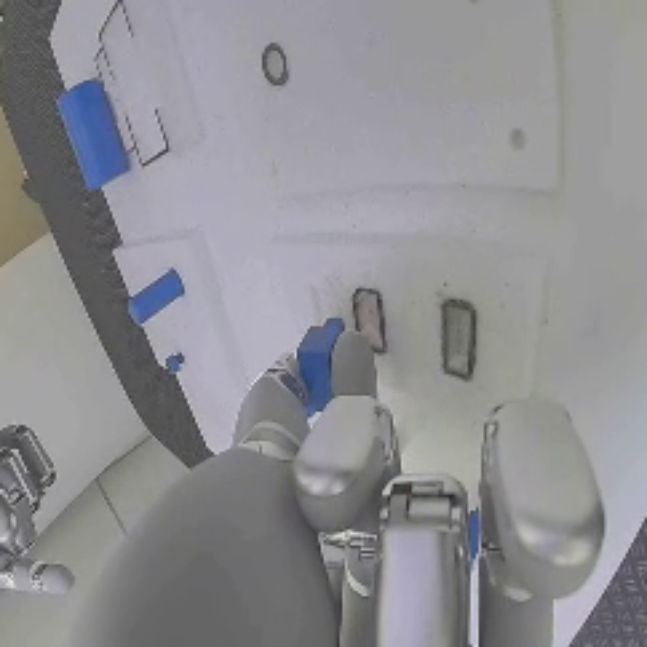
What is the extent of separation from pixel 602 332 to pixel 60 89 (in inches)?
16.03

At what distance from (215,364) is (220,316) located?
4.8 centimetres

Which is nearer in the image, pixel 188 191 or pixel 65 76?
pixel 188 191

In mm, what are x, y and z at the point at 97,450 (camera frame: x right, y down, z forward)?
(-1032, 421, 1423)

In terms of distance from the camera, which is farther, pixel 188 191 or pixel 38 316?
pixel 38 316

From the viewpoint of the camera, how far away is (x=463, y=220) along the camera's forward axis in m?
0.108

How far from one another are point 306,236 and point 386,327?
0.147 feet

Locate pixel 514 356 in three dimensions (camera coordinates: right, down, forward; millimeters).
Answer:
(61, 6, 111)

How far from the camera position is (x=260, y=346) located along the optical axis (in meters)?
0.223

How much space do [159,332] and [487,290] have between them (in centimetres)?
27.2

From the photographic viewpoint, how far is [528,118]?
8.2cm

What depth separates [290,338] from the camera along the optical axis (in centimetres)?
19.4

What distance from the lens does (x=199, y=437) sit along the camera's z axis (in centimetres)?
43.2

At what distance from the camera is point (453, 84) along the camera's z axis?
0.297 ft

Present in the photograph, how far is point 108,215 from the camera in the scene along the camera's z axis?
310 millimetres

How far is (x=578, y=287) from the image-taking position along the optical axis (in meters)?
0.091

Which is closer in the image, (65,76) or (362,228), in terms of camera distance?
(362,228)

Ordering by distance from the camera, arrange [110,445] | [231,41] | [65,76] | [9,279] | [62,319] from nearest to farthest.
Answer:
1. [231,41]
2. [65,76]
3. [9,279]
4. [62,319]
5. [110,445]

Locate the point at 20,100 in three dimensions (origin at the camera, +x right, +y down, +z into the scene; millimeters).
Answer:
(-360, -257, 345)

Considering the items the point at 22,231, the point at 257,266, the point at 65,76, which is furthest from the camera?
the point at 22,231

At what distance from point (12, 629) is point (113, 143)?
1.693m

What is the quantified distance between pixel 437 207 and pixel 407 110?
25 millimetres

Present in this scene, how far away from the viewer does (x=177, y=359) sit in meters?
0.289
